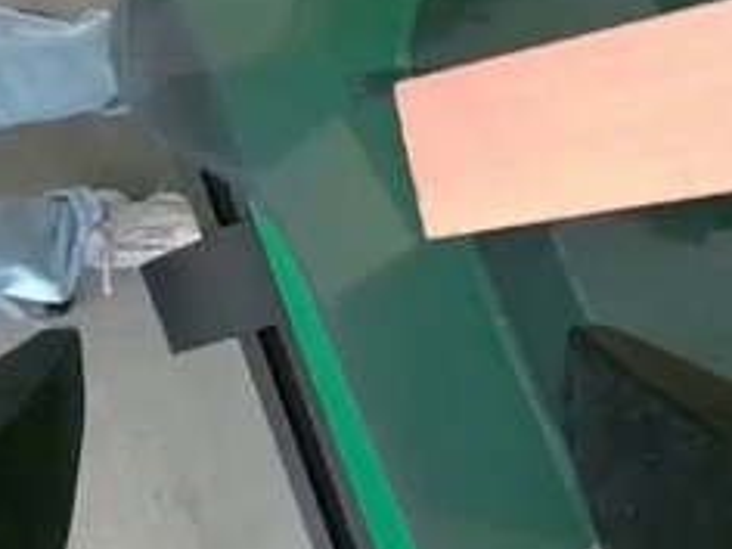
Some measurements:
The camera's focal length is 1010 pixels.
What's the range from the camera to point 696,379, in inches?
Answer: Approximately 3.7in.
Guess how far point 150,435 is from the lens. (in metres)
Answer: That's 1.287m.
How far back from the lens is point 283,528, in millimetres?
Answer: Looks like 1217mm.
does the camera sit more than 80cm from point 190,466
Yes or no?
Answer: Yes
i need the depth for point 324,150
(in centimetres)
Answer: I'd estimate 17.9cm.
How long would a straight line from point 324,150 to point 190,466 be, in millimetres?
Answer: Roughly 1140mm in a straight line.
